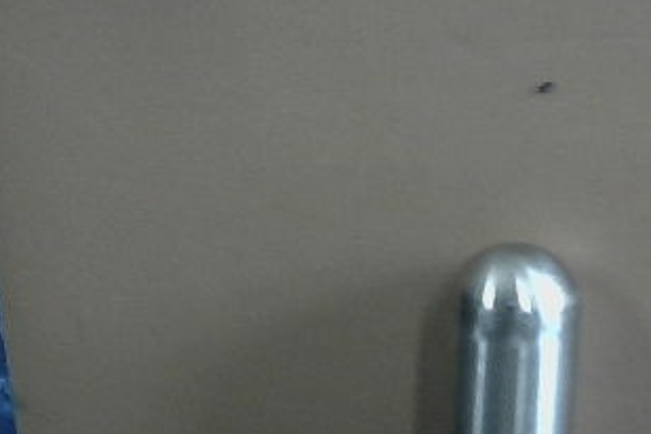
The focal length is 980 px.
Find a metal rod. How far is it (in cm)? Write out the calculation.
Pixel: (521, 308)
Endpoints: (458, 428), (567, 432)
Size in pixels = sqrt((567 - 458)^2 + (432 - 428)^2) = 109 px
Actual size ≈ 2.2 cm
Distance from the camera = focal length * actual size / size in pixels = 980 * 2.2 / 109 = 19.8 cm
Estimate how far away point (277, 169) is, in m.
0.20
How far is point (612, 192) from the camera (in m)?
0.18
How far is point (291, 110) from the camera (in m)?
0.20
